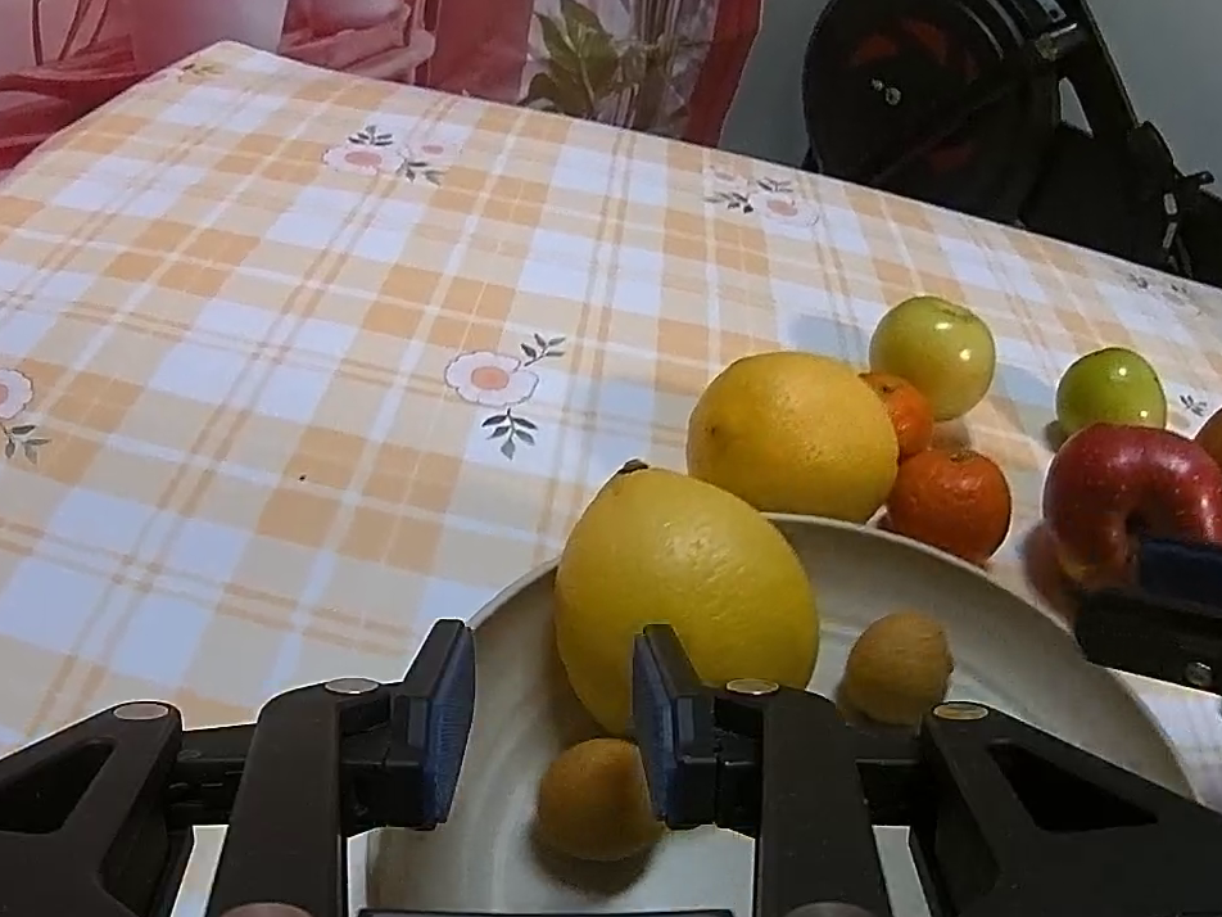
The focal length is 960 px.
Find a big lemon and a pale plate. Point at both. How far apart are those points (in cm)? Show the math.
Big lemon: pixel (665, 547), depth ≈ 18.9 cm
Pale plate: pixel (1021, 663), depth ≈ 23.0 cm
Offset in the image plane ≈ 11.1 cm
Depth offset = 23.0 - 18.9 = 4.1 cm
Straight-line distance = √(offset in the image plane² + depth offset²) = √(11.1² + 4.1²) = 11.8 cm
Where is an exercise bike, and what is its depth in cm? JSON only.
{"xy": [936, 66], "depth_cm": 132.0}
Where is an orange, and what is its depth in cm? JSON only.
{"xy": [950, 501], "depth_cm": 26.7}
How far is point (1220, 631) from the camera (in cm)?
16.2
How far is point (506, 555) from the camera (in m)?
0.26
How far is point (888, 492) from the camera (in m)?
0.27
